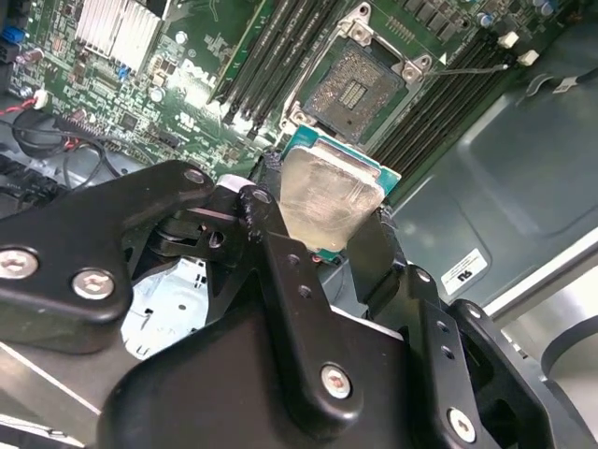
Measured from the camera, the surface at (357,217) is 15 centimetres away.
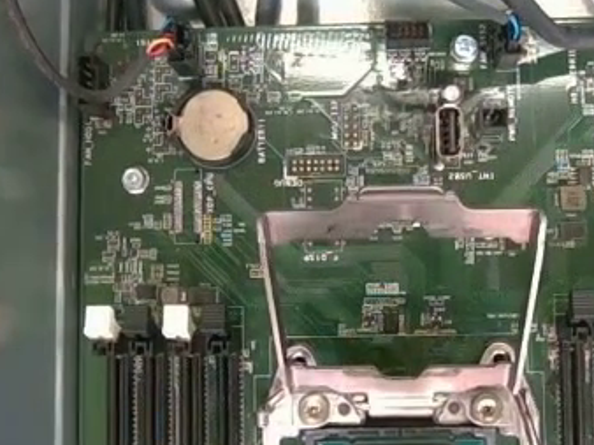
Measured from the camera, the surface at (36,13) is 19 centimetres away.
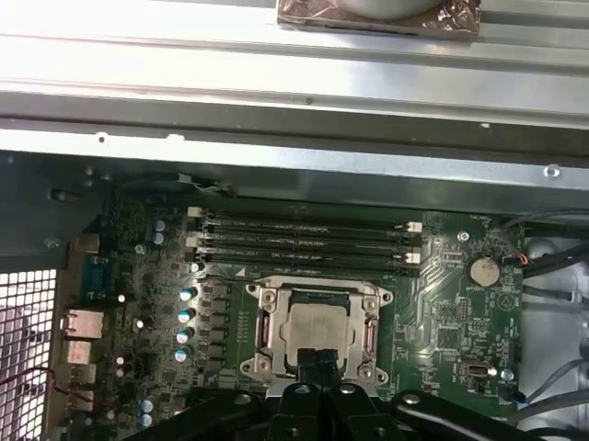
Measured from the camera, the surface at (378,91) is 29 centimetres away.
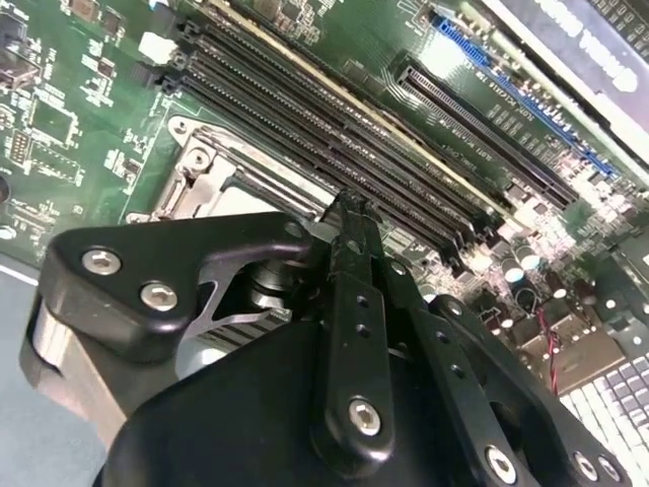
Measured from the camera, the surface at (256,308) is 11 centimetres away.
